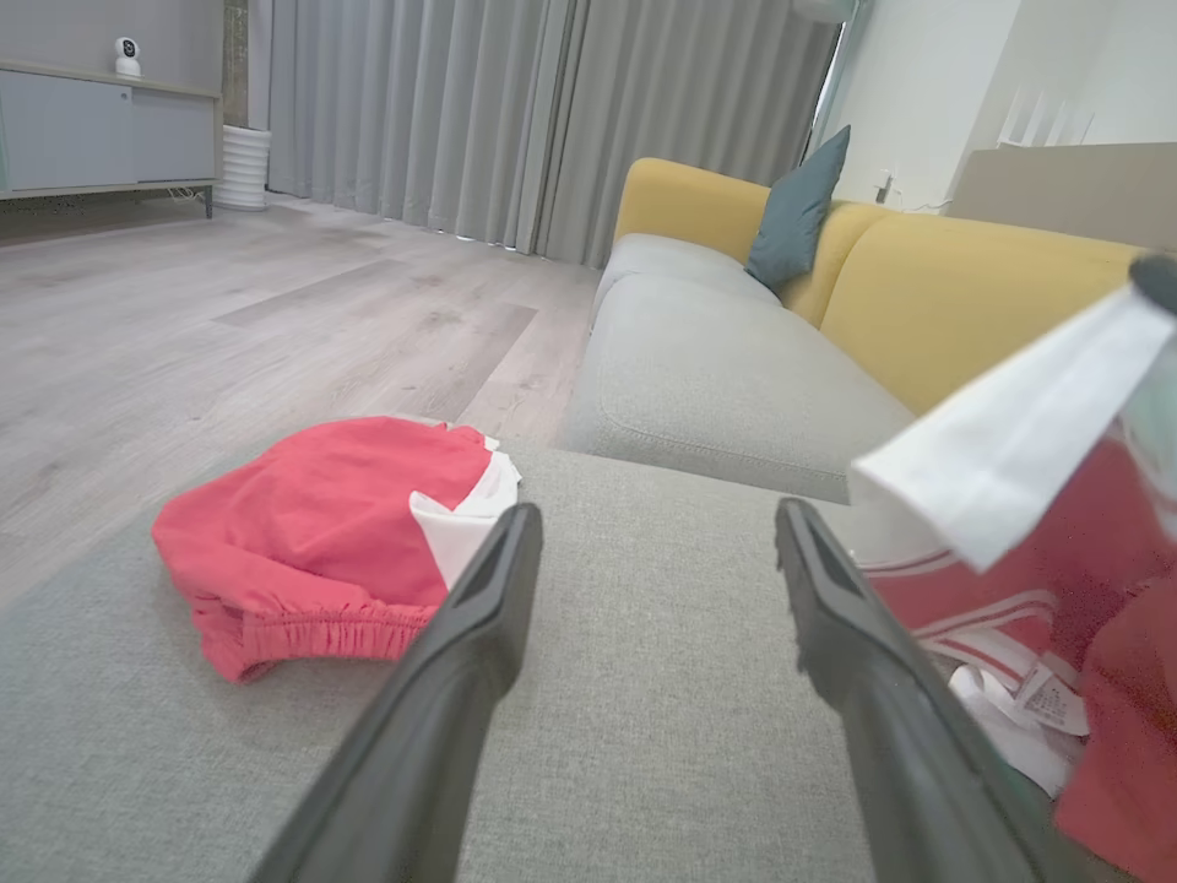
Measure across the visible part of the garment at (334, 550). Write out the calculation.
Actual span: about 19.5 cm
Edge pixels: (193, 613), (514, 471)
Apparent span = sqrt((514 - 193)^2 + (613 - 471)^2) = 351 px
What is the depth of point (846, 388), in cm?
96.2
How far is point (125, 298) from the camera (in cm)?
152.1
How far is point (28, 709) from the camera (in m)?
0.22
